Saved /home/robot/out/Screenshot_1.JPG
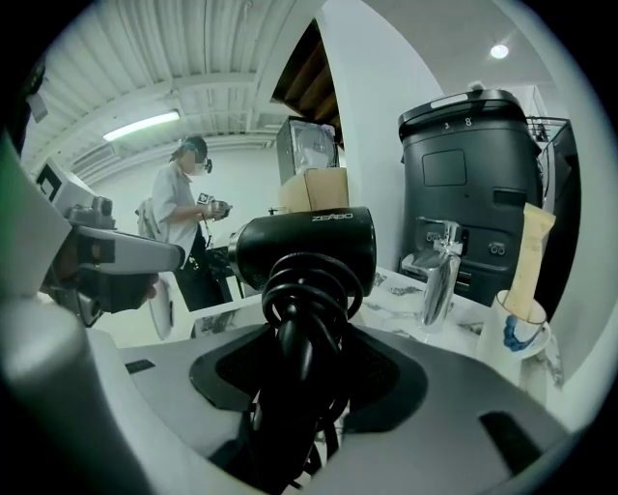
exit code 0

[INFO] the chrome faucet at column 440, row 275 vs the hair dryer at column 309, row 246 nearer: the hair dryer
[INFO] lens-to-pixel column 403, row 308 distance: 24.9cm
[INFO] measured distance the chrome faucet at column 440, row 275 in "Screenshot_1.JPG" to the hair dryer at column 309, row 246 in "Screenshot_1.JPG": 19.6cm
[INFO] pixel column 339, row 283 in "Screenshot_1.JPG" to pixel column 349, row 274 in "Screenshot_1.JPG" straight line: 0.9cm
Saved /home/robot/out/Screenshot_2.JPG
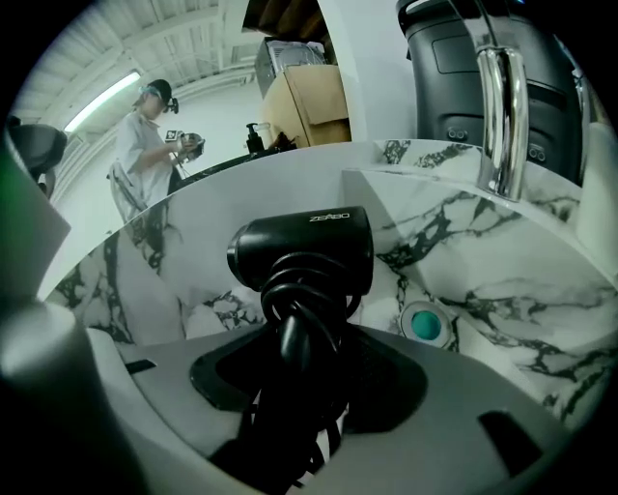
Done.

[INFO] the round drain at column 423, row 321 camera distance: 13.3cm
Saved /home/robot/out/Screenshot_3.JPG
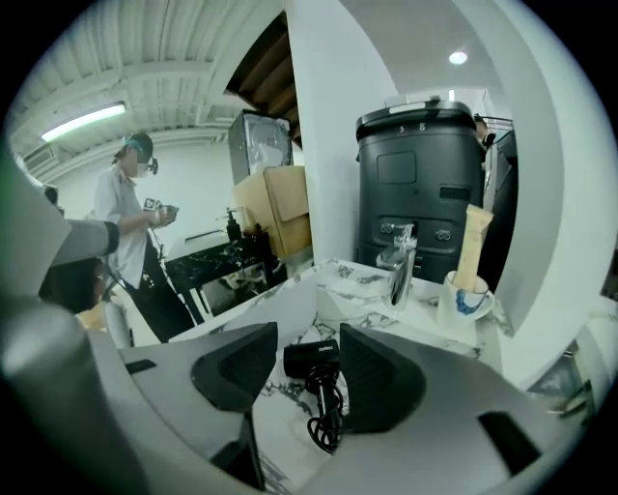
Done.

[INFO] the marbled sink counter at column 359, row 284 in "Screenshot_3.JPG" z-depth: 38.0cm
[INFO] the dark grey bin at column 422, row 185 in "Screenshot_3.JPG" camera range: 43.1cm
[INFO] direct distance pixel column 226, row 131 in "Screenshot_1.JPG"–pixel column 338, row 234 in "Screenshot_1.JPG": 340.6cm
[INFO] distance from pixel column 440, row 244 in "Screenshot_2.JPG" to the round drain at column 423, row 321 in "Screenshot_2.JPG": 8.8cm
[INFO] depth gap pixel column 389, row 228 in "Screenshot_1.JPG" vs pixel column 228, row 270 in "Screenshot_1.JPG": 12.3cm
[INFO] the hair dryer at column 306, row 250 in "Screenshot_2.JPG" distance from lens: 9.5cm
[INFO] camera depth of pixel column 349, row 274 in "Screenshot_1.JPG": 9.6cm
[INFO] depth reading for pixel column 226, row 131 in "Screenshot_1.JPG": 210.1cm
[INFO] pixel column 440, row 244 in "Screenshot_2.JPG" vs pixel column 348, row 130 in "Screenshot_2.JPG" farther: pixel column 348, row 130 in "Screenshot_2.JPG"
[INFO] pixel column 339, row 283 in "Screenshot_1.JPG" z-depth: 9.7cm
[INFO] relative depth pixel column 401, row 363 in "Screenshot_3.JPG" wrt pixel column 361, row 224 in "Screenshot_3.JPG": -67.9cm
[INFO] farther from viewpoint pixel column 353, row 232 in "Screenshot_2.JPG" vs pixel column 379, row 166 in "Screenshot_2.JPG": pixel column 379, row 166 in "Screenshot_2.JPG"
